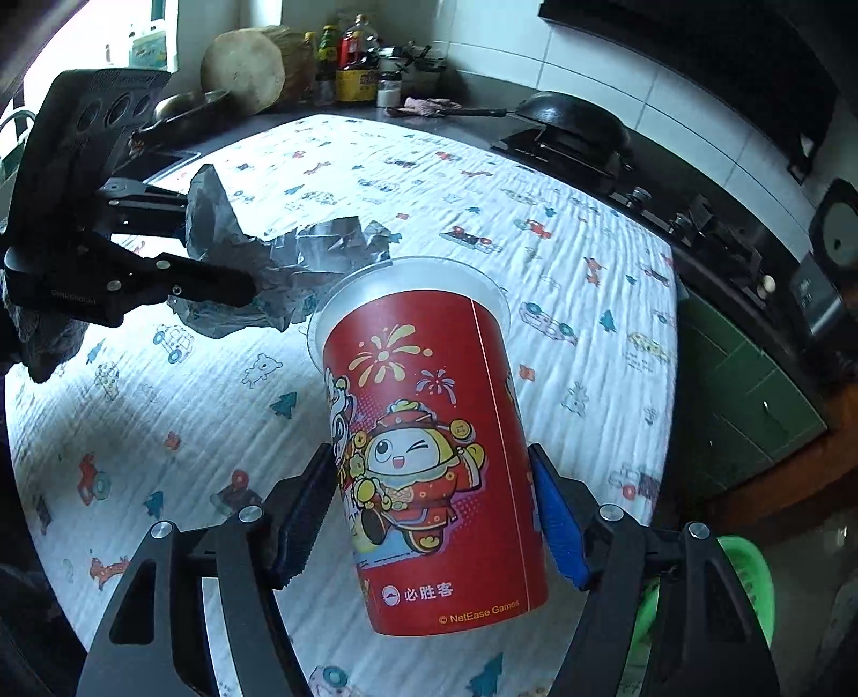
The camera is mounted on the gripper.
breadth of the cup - 5.7 centimetres.
